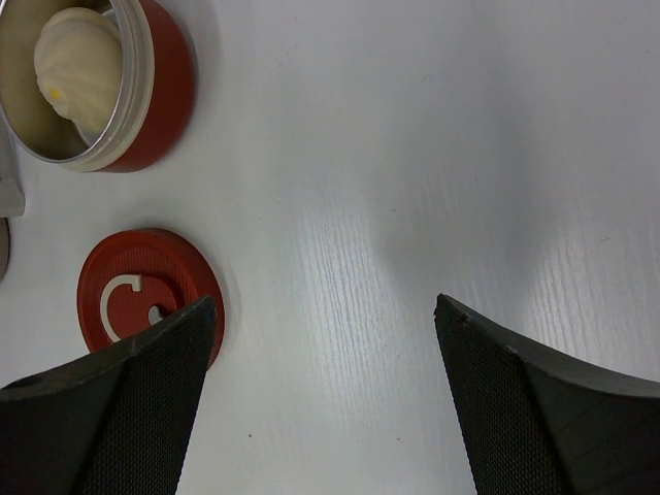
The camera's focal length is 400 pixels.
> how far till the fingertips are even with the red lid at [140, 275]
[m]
The red lid at [140, 275]: 0.081 meters.
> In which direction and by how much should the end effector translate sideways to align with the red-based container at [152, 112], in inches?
Probably 3.8 inches to the left.
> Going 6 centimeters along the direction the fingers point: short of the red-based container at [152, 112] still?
Yes
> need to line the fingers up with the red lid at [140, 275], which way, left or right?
The red lid at [140, 275]? left.
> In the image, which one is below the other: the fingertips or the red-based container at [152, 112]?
The fingertips appear below the red-based container at [152, 112] in the image.
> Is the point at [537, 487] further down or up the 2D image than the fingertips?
In the 2D image, the point at [537, 487] appears further down.
